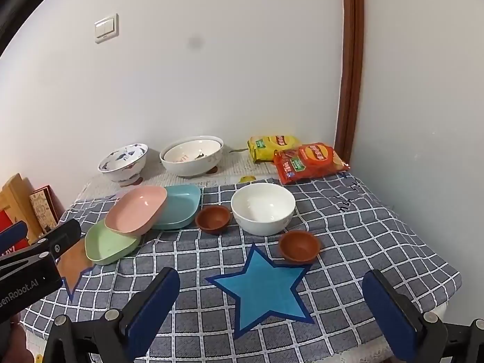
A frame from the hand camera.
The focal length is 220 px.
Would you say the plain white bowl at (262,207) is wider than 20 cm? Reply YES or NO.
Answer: NO
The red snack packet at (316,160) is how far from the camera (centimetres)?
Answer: 55.4
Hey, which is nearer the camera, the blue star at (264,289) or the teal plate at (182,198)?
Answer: blue star
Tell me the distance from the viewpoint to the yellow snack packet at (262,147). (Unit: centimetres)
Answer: 62.1
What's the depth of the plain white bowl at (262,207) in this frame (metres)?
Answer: 0.445
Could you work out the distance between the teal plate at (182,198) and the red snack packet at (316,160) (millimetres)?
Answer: 357
